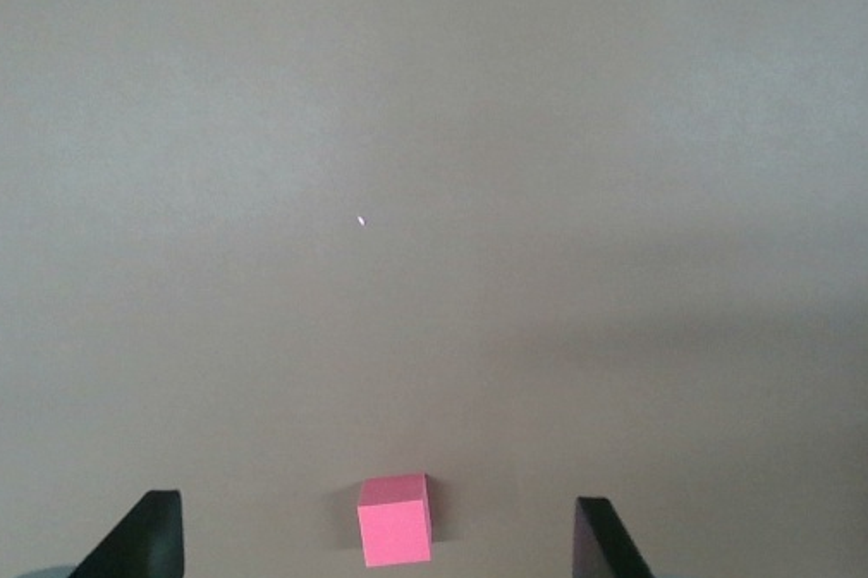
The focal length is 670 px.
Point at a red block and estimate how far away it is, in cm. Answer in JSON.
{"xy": [396, 523], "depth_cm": 61.1}
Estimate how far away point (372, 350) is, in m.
0.642
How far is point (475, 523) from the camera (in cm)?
66.4
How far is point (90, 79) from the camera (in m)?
0.610
